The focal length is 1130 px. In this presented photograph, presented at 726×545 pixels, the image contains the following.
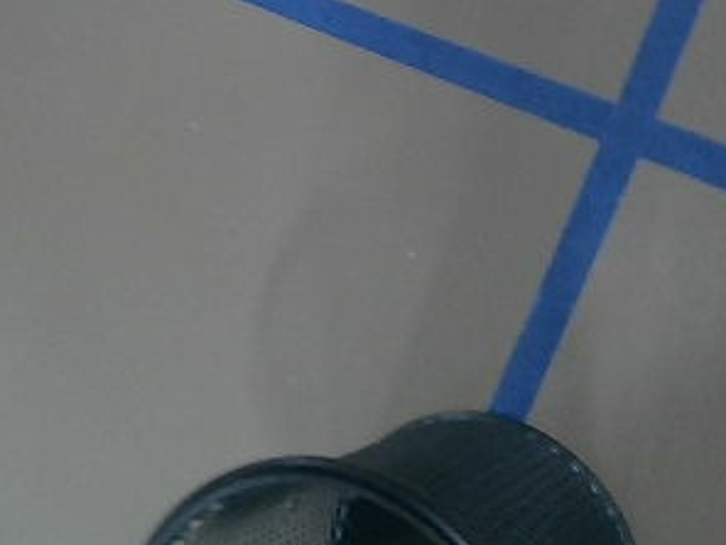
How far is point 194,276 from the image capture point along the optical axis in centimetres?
33.2

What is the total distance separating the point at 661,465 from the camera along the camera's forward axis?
281 millimetres

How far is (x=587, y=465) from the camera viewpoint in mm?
288

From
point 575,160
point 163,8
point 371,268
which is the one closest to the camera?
point 575,160

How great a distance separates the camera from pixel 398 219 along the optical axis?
0.305 metres

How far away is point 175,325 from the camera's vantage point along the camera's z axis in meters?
0.335

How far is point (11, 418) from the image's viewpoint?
360 mm

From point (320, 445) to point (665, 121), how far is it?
0.126m

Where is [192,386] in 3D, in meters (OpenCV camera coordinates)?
(-0.050, 0.033, 0.333)

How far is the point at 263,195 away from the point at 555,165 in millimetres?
84

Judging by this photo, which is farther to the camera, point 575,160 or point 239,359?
point 239,359

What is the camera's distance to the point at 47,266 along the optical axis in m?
0.353

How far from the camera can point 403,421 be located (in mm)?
306

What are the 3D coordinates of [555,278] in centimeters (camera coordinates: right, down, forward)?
(4.8, 0.1, 28.9)

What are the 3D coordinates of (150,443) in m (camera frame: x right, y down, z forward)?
(-0.063, 0.051, 0.339)

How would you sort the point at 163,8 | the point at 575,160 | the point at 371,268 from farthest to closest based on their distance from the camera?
the point at 163,8, the point at 371,268, the point at 575,160

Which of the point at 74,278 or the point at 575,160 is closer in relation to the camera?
the point at 575,160

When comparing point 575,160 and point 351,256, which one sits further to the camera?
point 351,256

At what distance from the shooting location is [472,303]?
0.298m

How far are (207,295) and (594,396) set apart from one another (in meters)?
0.114

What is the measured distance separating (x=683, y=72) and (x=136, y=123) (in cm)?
15.9

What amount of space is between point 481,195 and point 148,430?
0.407 ft

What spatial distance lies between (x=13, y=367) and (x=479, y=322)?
0.511 feet
